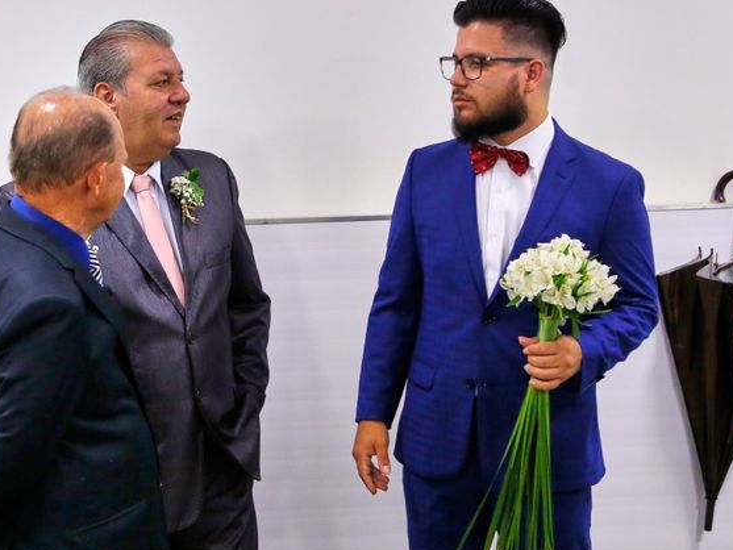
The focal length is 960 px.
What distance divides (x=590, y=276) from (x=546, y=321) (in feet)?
0.46

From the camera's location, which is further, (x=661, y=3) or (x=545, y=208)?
(x=661, y=3)

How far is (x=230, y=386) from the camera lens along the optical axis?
2349mm

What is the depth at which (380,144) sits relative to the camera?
2875mm

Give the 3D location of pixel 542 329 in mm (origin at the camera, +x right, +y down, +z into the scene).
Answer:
(360, 112, 1961)

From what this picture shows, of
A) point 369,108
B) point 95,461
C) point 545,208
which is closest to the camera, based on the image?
point 95,461

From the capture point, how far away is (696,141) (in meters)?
2.94

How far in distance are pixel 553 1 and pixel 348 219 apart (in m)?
0.88

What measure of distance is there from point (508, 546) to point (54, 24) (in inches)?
75.2

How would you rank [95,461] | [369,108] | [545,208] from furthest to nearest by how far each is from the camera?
[369,108] > [545,208] > [95,461]

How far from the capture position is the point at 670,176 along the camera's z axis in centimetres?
295

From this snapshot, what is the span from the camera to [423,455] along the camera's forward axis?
2.19m

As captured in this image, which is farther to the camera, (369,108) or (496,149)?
(369,108)

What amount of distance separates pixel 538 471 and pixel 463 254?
49cm

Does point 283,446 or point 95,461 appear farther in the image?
point 283,446

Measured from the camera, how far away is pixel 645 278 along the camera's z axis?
211 cm

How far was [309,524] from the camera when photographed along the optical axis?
3054 mm

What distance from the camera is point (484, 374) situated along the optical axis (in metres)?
2.12

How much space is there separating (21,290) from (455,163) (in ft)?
3.42

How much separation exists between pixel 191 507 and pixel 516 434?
0.81 meters

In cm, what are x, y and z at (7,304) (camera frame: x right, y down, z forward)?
(-59, 5, 157)

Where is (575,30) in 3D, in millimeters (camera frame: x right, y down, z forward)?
(621, -725, 2851)

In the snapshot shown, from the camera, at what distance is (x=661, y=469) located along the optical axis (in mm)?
3051
